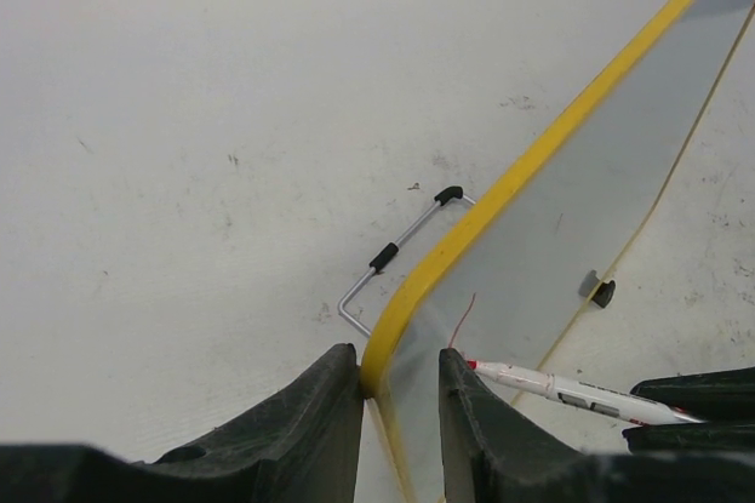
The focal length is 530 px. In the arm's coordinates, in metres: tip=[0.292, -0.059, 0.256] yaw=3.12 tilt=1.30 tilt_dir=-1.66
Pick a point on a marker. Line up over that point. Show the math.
Marker: pixel (579, 394)
Going straight down, the gripper lands at: (397, 356)
Gap right in the picture ≈ 0.074 m
Gap up in the picture ≈ 0.001 m
Picture right, in the arm's axes = (cos(yaw), sin(yaw)) = (cos(3.12), sin(3.12)) = (-1.000, 0.022)
Picture up, in the arm's axes = (-sin(yaw), cos(yaw)) = (-0.022, -1.000)
Move = gap right · picture right + gap up · picture up = 0.074 · (-1.000, 0.022) + 0.001 · (-0.022, -1.000) = (-0.074, 0.001) m
Goal = tip + move = (0.292, -0.059) + (-0.074, 0.001) = (0.218, -0.058) m
Length of the move = √((-0.074)² + 0.001²) = 0.074 m
Lined up before the move (within 0.02 m)? 0.074 ≥ 0.02, so no
